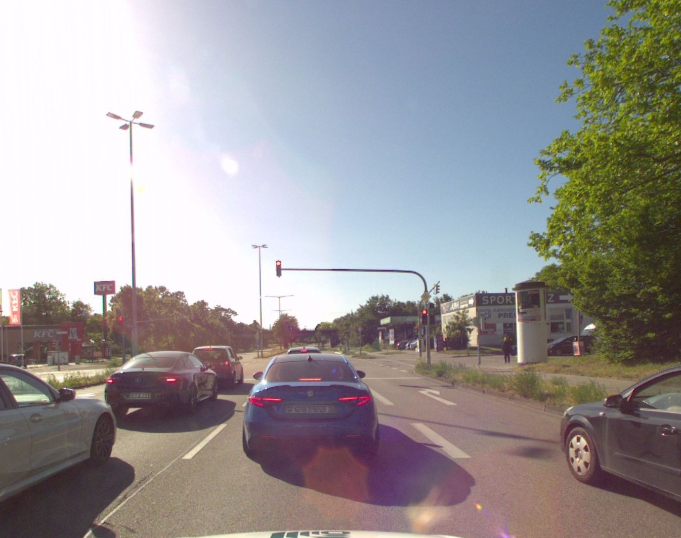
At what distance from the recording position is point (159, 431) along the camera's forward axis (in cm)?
842

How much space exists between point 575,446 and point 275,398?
3537mm

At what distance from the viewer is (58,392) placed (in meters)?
5.21

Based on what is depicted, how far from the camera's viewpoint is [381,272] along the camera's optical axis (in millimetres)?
26804

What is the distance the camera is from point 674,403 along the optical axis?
464 centimetres

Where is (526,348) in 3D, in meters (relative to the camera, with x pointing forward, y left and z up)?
(24.35, -8.95, -3.90)

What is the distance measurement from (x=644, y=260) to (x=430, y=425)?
421 inches

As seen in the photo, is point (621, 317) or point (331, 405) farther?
point (621, 317)

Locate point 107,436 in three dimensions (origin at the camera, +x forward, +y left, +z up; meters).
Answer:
(6.15, 3.16, -2.21)

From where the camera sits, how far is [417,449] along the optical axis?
701cm

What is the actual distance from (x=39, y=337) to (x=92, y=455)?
259 feet

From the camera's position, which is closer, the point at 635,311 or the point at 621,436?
the point at 621,436

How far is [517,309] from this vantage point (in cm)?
2504

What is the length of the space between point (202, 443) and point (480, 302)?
5378 cm

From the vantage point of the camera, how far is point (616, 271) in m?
16.8

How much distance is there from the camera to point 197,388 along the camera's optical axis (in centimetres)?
1126

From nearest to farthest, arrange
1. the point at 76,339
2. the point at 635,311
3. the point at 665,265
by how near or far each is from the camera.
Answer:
the point at 665,265 → the point at 635,311 → the point at 76,339

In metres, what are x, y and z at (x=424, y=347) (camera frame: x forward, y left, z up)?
(61.90, -10.38, -9.91)

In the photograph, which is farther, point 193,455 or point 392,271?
point 392,271

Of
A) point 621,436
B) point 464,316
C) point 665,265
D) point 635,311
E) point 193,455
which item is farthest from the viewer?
point 464,316

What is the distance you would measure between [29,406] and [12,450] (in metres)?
0.63

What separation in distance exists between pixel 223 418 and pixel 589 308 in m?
14.3

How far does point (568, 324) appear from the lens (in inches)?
2298
